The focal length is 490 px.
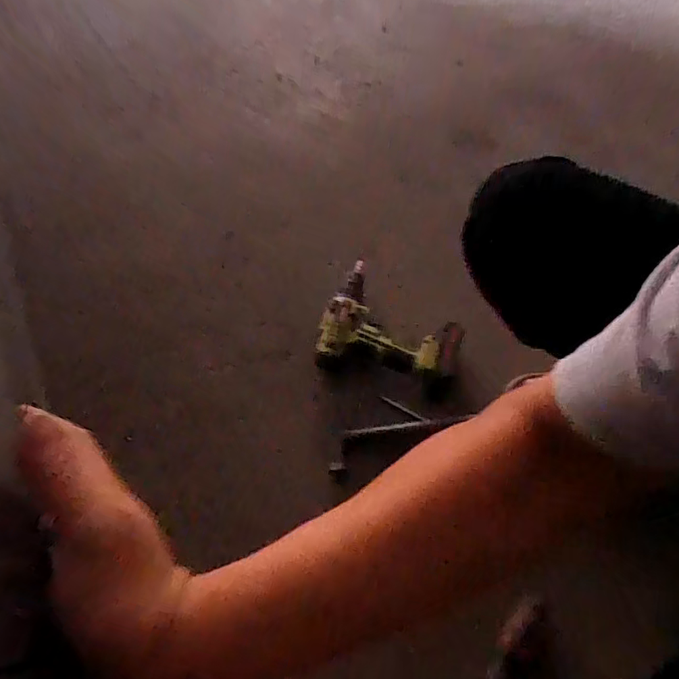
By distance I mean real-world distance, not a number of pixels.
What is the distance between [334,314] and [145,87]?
79.3cm

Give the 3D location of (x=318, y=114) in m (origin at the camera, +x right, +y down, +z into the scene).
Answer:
(-0.047, -0.497, 1.093)

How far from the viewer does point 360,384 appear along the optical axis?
2.420 ft

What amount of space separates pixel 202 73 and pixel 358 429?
0.897m

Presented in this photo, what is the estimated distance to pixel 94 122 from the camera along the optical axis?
1.059 metres

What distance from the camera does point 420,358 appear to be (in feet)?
2.369

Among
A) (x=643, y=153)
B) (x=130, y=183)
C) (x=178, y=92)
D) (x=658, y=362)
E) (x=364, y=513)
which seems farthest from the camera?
(x=178, y=92)

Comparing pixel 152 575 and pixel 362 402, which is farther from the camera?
pixel 362 402

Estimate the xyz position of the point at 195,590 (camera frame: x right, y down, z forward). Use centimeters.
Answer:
(-7.3, 12.7, 25.0)

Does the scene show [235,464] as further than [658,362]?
Yes

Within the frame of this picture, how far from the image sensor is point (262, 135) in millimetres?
1149

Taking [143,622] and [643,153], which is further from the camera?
[643,153]

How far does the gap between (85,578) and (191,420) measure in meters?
0.514

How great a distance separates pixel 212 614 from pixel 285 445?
19.13 inches

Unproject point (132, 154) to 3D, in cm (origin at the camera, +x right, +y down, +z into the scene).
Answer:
(-40.2, -35.9, 96.1)

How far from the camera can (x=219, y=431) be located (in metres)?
0.731

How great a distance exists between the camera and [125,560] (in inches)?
9.46

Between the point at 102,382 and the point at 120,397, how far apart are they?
3.6cm

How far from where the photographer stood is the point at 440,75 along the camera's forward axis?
23.58 inches

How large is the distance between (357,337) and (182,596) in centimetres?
52.1

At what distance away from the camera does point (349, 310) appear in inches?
29.89

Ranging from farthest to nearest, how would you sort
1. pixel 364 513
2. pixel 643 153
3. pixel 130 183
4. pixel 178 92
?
pixel 178 92 > pixel 130 183 > pixel 643 153 > pixel 364 513

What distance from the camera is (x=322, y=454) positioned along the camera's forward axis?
0.735 meters
